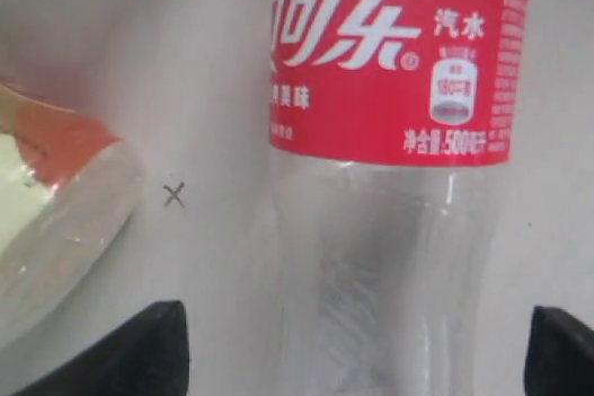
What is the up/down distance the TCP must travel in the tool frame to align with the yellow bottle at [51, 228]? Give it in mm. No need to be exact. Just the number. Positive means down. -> -19
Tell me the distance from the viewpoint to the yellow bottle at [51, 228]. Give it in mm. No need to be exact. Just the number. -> 132
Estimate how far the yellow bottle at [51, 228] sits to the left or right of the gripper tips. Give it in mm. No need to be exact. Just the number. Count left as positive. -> +74
